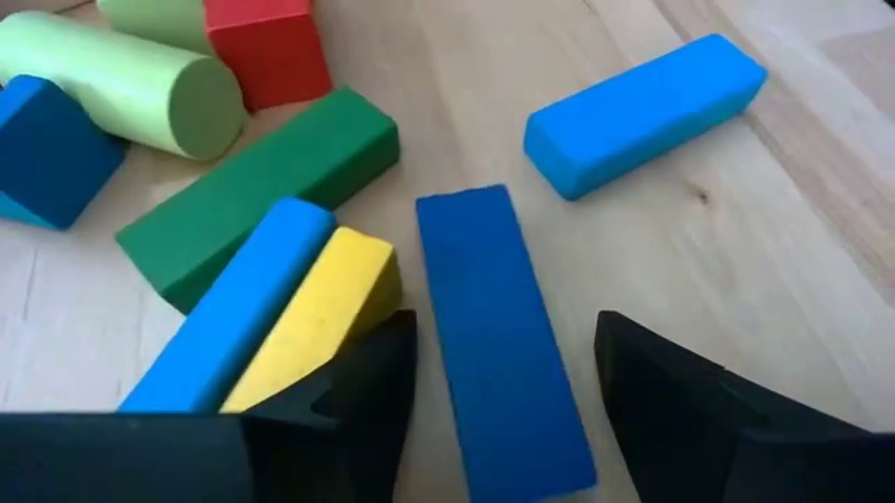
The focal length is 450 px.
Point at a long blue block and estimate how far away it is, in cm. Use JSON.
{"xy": [520, 431], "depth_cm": 8.5}
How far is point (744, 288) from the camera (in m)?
0.12
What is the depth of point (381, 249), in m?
0.09
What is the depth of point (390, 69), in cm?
15.5
